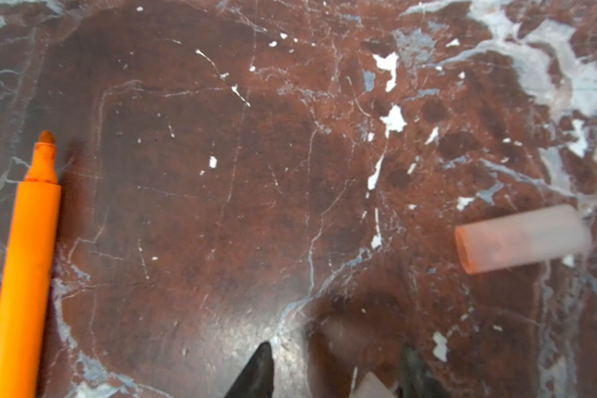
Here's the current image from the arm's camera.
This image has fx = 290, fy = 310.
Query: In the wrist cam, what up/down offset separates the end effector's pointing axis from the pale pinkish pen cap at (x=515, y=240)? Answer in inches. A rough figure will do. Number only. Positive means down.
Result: -1
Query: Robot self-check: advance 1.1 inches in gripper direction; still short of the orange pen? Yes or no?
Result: yes
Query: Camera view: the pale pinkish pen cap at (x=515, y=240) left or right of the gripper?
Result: right
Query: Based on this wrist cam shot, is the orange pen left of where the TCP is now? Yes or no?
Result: yes
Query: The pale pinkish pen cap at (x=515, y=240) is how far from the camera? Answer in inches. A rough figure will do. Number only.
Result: 4
